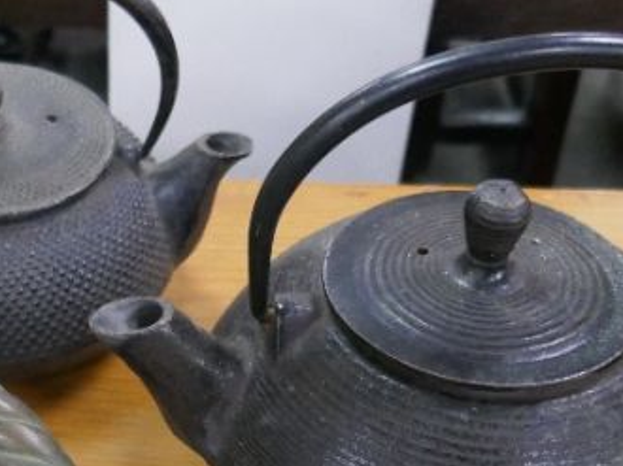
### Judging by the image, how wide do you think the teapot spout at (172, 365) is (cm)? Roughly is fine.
3 cm

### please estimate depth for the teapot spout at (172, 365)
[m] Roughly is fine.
0.55 m

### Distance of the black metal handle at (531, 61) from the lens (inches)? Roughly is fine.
19 in

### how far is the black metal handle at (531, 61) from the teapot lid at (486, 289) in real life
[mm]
73 mm

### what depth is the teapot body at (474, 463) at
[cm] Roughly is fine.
51 cm

